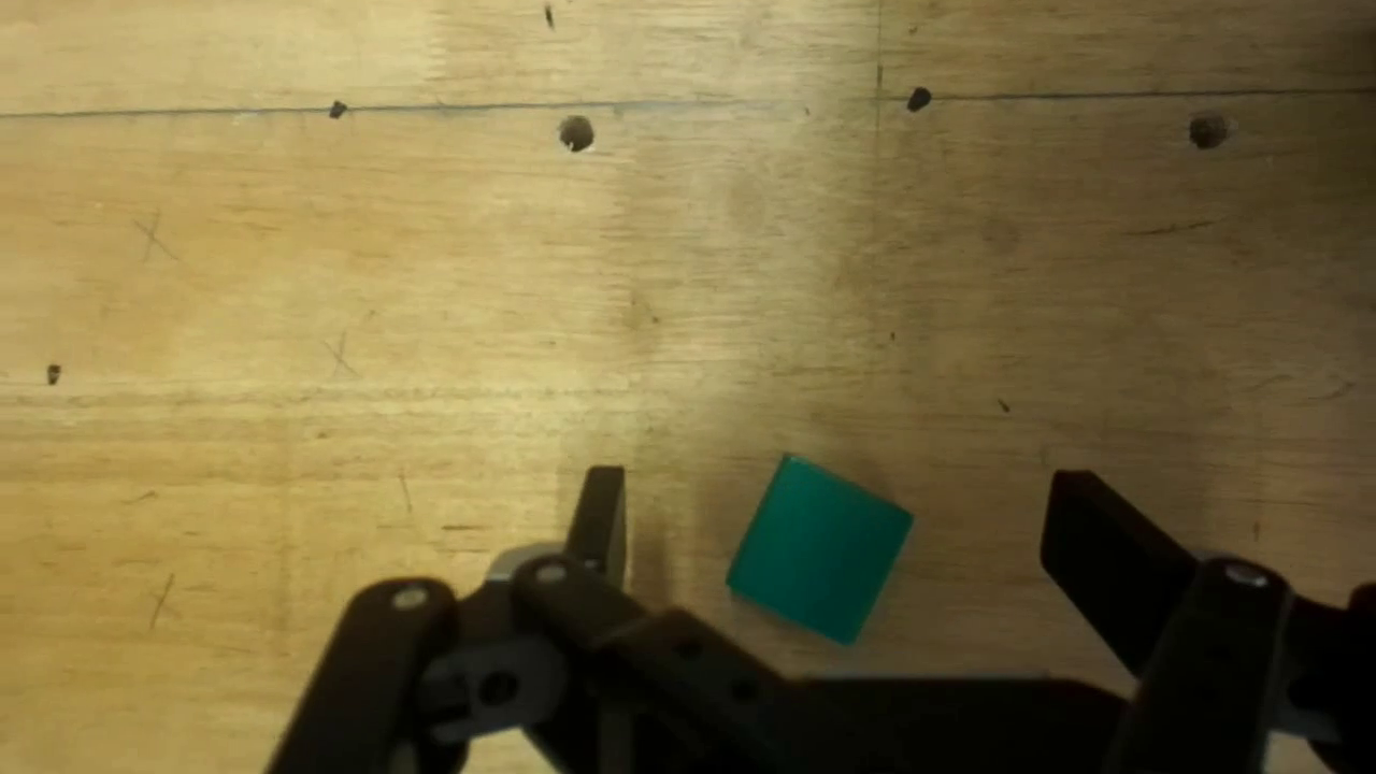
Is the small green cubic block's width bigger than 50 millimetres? nope
